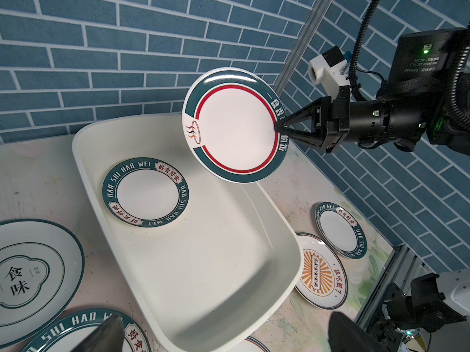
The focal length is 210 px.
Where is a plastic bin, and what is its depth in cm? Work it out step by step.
Location: (192, 272)
Endpoints: (139, 115), (249, 335)
Span in the image = √((249 − 139)² + (335 − 115)²) = 246 px
Real span ≈ 47.0 cm
Distance from the camera = focal length × real span / span in the image = 210 × 47.0 / 246 = 40.1 cm
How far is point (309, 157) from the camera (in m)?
0.898
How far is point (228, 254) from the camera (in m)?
0.462
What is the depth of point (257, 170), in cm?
33.7
